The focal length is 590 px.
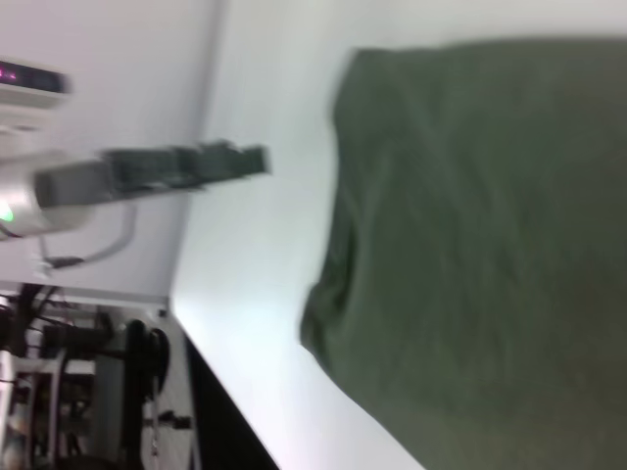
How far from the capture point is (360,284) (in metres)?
0.384

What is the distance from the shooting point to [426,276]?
339 mm

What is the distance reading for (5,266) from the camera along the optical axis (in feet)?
2.396

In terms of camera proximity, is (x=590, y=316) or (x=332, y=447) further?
(x=332, y=447)

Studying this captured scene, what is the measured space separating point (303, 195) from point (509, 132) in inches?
9.15

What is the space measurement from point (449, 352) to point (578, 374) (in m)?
0.075

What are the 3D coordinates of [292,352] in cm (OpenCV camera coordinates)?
(-2.3, 9.5, 48.9)

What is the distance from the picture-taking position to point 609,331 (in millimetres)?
250

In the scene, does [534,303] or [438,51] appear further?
[438,51]

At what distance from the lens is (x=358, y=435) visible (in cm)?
39.5

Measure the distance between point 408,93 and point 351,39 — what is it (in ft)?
0.433

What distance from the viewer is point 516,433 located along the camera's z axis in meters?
0.284

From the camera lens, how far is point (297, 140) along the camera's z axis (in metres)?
0.531

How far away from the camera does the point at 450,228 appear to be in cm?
32.9

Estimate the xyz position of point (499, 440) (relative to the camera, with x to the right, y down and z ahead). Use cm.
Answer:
(8.8, 10.0, 29.3)

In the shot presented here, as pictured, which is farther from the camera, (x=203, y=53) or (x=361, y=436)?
(x=203, y=53)

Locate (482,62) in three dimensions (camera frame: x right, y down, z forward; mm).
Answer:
(88, -94, 323)

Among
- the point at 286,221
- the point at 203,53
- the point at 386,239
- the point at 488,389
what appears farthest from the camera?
the point at 203,53

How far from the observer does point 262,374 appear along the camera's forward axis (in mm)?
533

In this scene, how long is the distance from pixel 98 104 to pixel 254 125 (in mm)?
227

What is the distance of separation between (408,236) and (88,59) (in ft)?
1.713

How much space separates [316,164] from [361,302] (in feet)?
0.507

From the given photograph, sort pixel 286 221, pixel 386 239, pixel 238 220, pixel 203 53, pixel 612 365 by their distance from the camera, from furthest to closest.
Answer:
pixel 203 53 > pixel 238 220 > pixel 286 221 > pixel 386 239 > pixel 612 365
